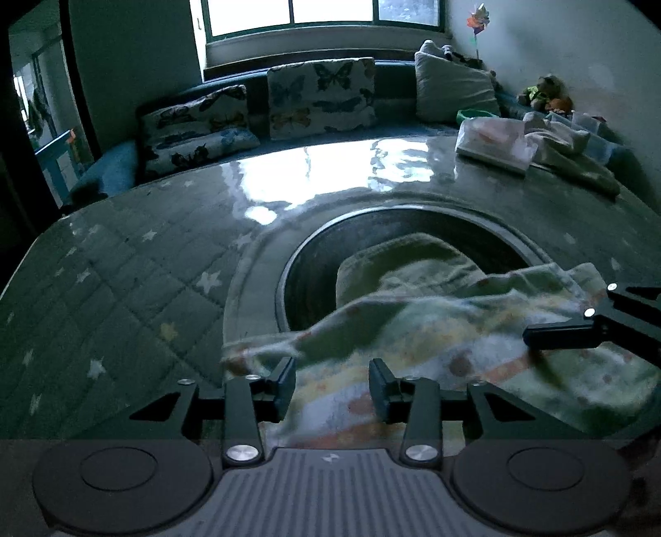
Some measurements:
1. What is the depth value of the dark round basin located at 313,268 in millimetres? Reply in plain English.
It's 261 mm away.
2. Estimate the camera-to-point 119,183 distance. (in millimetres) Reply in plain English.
Roughly 1055 mm.
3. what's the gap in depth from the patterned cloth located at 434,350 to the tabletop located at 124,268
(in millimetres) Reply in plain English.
Close to 105 mm.
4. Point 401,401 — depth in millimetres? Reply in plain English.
98 mm, roughly.
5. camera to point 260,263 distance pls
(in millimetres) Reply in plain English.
266 mm or so.
